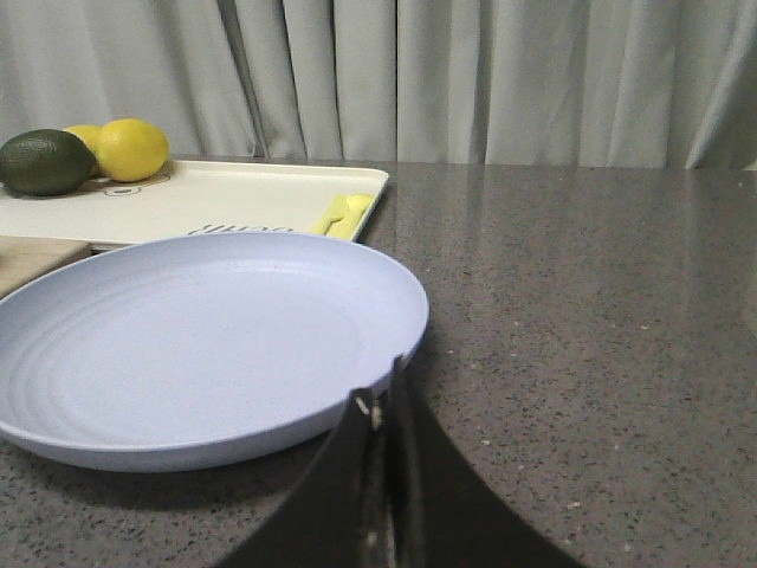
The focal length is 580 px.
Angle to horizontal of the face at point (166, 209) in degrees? About 1°
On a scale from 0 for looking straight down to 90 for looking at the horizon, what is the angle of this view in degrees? About 65°
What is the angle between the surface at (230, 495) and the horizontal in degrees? About 0°
